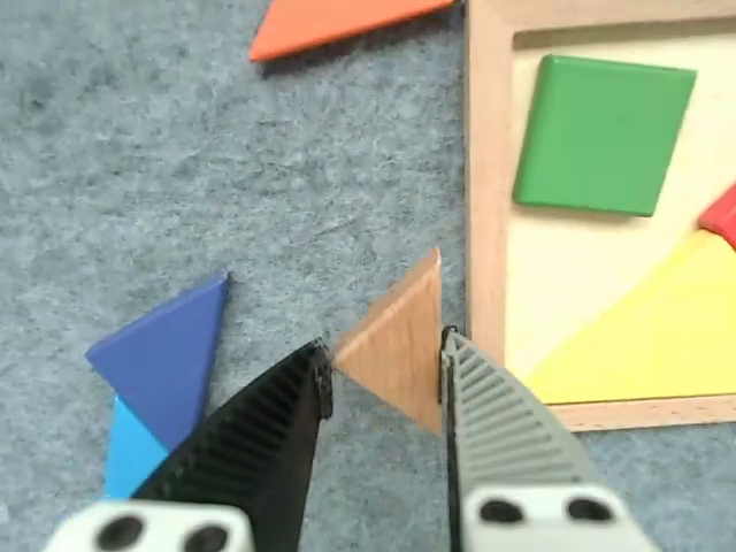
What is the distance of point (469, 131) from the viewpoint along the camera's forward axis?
126 millimetres

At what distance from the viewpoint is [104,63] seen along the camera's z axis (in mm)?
129

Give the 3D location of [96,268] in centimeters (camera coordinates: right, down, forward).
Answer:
(-7.7, -0.2, 14.9)

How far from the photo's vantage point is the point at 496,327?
0.15 metres

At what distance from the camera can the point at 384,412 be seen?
0.543 feet

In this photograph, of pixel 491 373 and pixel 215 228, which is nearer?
pixel 491 373

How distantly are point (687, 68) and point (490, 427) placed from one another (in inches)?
3.94

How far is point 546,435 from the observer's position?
0.298ft

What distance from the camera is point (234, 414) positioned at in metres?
0.10

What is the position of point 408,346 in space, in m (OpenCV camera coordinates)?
(0.009, 0.016, 0.118)

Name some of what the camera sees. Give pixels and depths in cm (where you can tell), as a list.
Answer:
- dark blue triangle (167, 352): 14.8 cm
- small light-brown wooden triangle (396, 340)

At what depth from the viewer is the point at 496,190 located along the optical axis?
0.432 feet

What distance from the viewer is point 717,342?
0.15 meters

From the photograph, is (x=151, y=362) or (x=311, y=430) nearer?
(x=311, y=430)

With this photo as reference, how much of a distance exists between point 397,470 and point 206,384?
6.9cm

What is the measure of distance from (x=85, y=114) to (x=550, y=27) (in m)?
0.12

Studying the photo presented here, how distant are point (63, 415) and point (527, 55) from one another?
0.563ft
